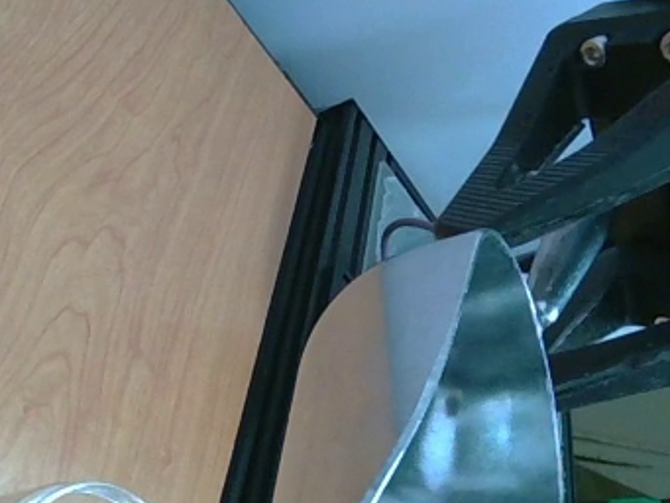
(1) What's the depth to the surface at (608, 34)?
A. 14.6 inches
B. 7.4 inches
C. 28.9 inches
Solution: B
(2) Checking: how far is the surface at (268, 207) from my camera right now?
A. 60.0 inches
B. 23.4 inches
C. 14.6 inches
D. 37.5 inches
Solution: B
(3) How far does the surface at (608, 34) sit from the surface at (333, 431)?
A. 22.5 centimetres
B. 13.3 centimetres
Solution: B
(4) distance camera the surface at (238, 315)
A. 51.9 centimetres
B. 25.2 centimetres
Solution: A
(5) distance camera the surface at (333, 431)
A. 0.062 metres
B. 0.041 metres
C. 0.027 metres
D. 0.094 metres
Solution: D
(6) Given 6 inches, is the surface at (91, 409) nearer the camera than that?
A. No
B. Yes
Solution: A
